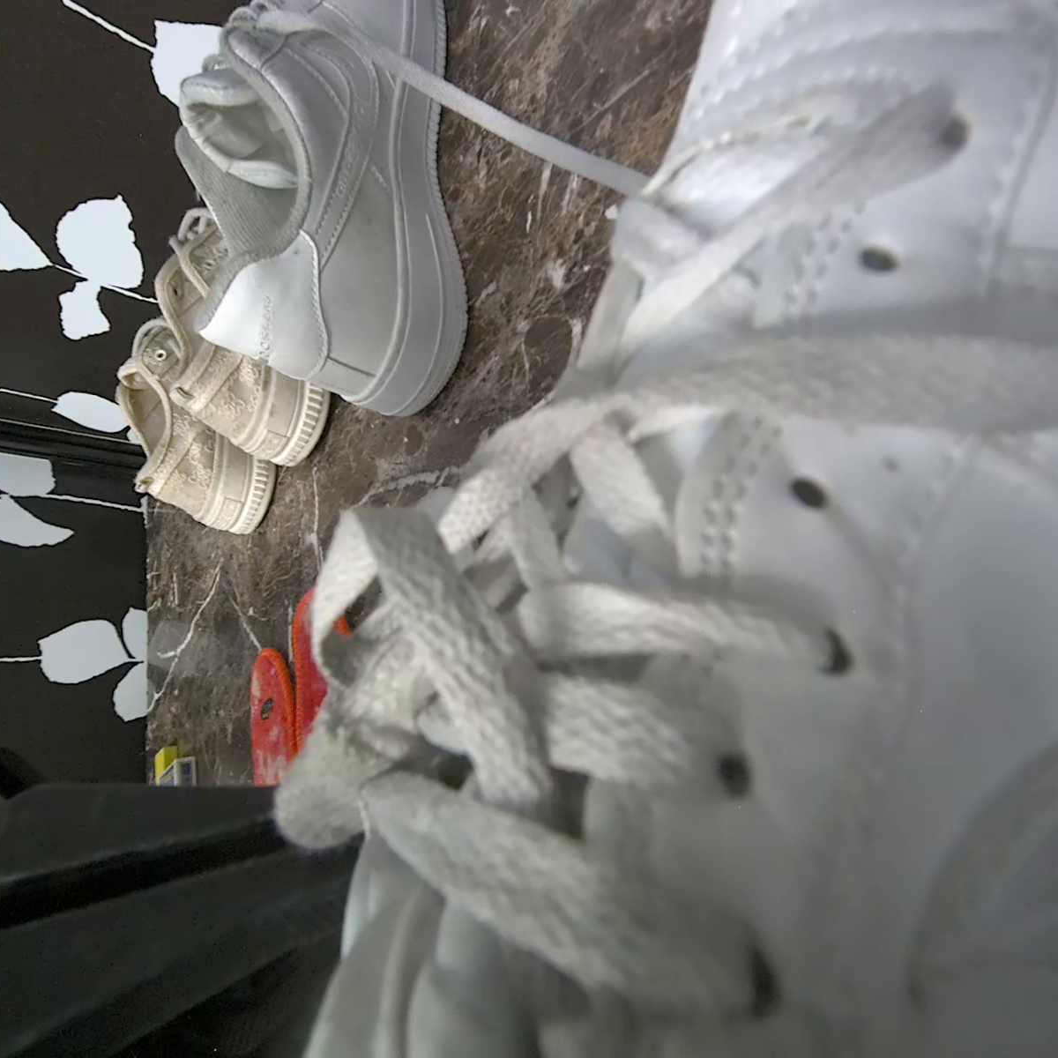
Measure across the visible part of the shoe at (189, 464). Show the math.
True span ≈ 13.8 cm
Edges: (125, 416), (261, 519)
Span in pixels = √((261 - 125)² + (519 - 416)²) = 171 px
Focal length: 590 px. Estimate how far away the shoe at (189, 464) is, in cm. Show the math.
Depth = focal length · true span / span in pixels = 590 · 13.8 / 171 = 47.6 cm
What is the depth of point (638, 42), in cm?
22.8
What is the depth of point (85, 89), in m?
0.462
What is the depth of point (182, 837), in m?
0.098
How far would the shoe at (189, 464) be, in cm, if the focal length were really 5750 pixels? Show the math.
Depth = focal length · true span / span in pixels = 5750 · 13.8 / 171 = 464.0 cm
